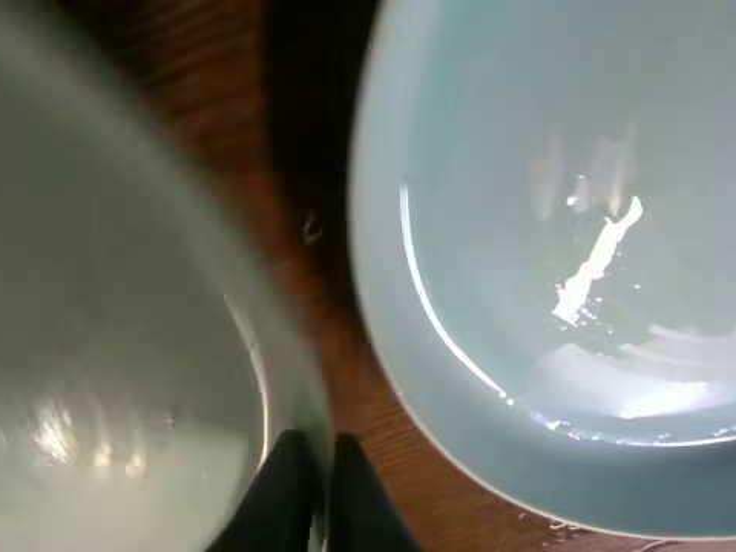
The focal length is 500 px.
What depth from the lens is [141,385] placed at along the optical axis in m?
0.112

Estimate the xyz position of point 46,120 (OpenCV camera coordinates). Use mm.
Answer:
(-59, -29, 86)

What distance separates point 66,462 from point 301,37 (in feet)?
0.375

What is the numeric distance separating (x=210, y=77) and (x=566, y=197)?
0.246 feet

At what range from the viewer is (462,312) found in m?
0.116

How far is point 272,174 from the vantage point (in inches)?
3.90

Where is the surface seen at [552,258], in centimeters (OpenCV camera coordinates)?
(4.0, -0.4, 11.3)

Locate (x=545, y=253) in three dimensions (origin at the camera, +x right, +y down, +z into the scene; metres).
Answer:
(0.038, -0.005, 0.112)

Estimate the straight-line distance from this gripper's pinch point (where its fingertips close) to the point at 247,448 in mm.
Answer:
36

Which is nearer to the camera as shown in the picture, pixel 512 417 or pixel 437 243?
pixel 437 243

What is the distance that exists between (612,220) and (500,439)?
0.059m

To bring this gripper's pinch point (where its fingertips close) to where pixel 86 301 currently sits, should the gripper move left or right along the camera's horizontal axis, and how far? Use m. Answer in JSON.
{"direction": "left", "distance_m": 0.051}

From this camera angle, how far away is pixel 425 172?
0.330 ft

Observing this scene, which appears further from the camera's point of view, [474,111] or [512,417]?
[512,417]

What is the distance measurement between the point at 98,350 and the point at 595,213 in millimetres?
113

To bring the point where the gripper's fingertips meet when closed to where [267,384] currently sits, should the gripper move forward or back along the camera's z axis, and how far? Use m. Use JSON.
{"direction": "forward", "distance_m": 0.024}

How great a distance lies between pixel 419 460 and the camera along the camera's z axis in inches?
5.55

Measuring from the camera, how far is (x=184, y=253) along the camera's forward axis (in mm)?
101

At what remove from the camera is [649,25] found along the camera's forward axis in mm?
94

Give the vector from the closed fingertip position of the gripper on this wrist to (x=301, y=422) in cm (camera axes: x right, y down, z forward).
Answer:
(-0.7, 0.3, 3.3)

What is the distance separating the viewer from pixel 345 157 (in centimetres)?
10.0

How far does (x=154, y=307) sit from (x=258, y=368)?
0.028 meters

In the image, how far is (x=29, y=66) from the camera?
82 millimetres

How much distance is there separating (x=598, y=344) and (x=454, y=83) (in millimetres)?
72
